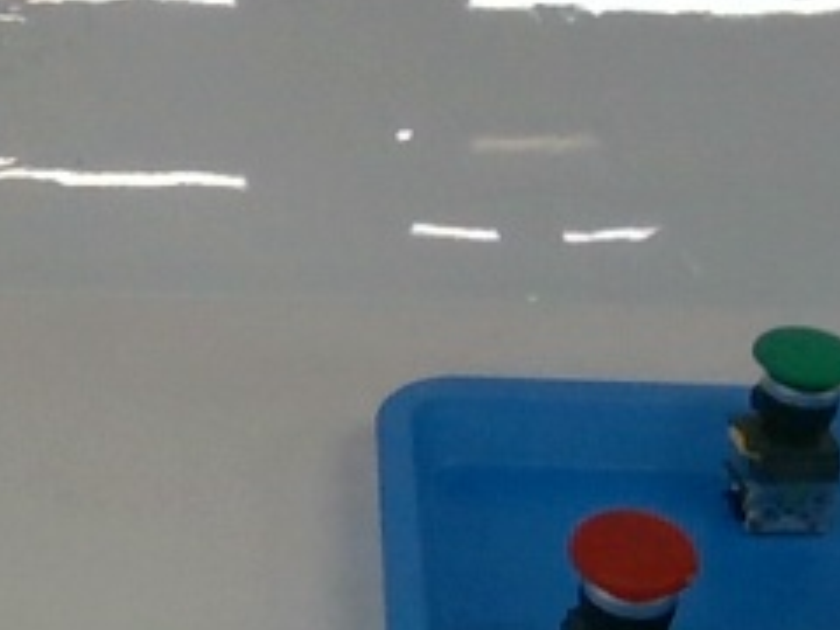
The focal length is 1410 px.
[request] If a finger tracing straight across the picture must touch the green-capped button at pixel (806,358) before the round red-capped push button at pixel (635,558), does it start from the right or left?
[reply] right
[request] From the camera's view, does putting your hand on the left side of the round red-capped push button at pixel (635,558) and pushing move the round red-capped push button at pixel (635,558) toward the green-capped button at pixel (806,358)?
[reply] yes
